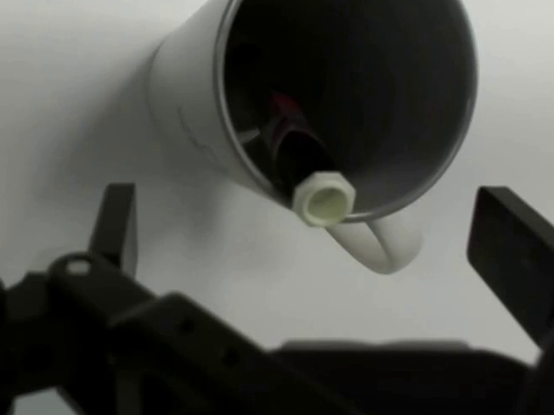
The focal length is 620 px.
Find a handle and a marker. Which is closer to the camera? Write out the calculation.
Handle: at (404, 240), depth ≈ 21.2 cm
Marker: at (302, 158), depth ≈ 17.6 cm
Comparison: 17.6 < 21.2
Answer: marker
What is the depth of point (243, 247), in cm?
31.0
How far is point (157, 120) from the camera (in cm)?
28.9
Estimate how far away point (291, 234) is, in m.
0.316
